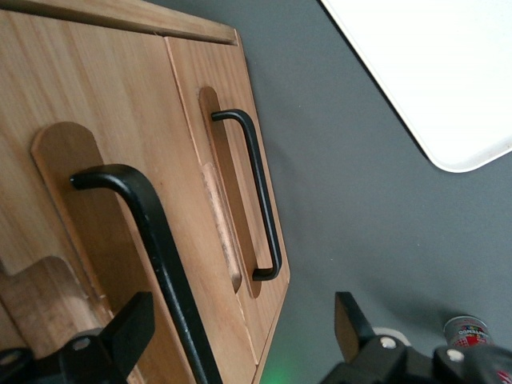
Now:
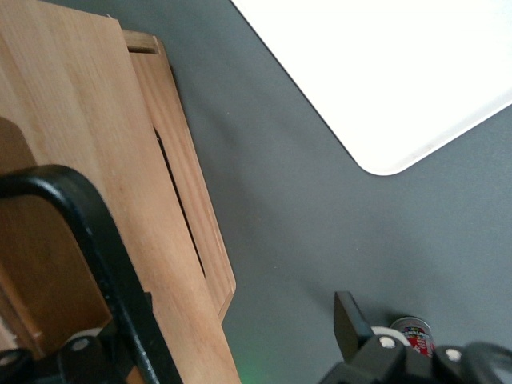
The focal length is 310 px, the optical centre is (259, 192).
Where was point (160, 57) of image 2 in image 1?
[238, 49]
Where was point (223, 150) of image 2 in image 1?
[291, 142]
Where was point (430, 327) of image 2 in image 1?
[487, 326]
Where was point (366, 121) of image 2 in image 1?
[442, 118]
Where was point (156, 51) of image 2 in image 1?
[236, 43]
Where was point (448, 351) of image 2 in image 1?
on the gripper
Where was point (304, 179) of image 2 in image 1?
[371, 174]
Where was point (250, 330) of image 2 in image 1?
[299, 321]
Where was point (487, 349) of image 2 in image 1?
on the gripper
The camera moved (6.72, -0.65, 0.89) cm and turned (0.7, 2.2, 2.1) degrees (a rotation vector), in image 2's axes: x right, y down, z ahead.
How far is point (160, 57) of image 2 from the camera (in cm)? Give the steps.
In image 1: (238, 49)
Lens distortion: small
Without the rotation = (238, 49) rotated by (-0.7, -2.2, -2.1) degrees = (221, 54)
Disparity in x = 221 - 160 = 61 px
Pixels from centre = 221 - 259 = -38 px
Depth = (focal length * move right - pixels from centre * move ahead) / disparity = (310 * 6.72 - (-38) * 0.89) / 61 = (2083.2 - (-33.82)) / 61 = 2117.02 / 61 = 34.7 cm
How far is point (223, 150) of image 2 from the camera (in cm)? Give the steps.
In image 1: (291, 142)
Lens distortion: small
Without the rotation = (291, 142) rotated by (-0.7, -2.2, -2.1) degrees = (277, 145)
Disparity in x = 277 - 223 = 54 px
Pixels from centre = 277 - 259 = 18 px
Depth = (focal length * move right - pixels from centre * move ahead) / disparity = (310 * 6.72 - 18 * 0.89) / 54 = (2083.2 - 16.02) / 54 = 2067.18 / 54 = 38.3 cm
